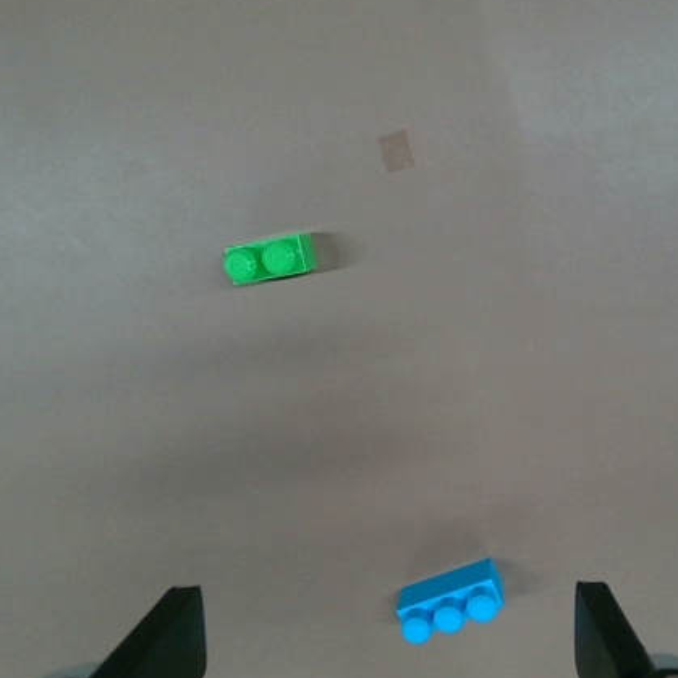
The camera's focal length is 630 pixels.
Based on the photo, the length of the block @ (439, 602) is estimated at 9.8 cm.
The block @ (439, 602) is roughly 5.3 cm across.
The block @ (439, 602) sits 56.3 cm from the camera.
